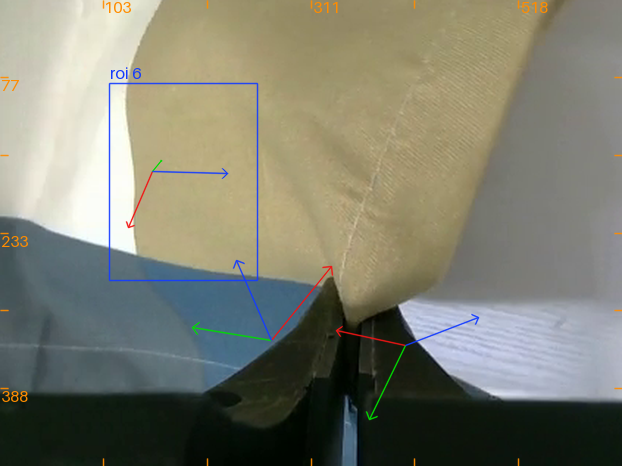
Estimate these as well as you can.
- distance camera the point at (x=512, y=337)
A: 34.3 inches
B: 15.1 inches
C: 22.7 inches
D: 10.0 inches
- D
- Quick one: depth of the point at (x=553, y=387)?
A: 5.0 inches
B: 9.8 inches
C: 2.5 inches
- B
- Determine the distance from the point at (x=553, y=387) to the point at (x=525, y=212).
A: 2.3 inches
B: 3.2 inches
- B
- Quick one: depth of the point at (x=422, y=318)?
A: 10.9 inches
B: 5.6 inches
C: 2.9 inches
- A
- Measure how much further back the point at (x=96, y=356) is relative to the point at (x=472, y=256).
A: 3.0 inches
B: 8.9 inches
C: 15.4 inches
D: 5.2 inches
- D
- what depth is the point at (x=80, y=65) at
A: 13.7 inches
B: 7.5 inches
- A
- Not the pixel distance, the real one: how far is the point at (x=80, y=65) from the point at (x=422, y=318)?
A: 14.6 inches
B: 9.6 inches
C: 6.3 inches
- B
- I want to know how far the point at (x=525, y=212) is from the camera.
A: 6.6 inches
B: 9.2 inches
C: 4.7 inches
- B
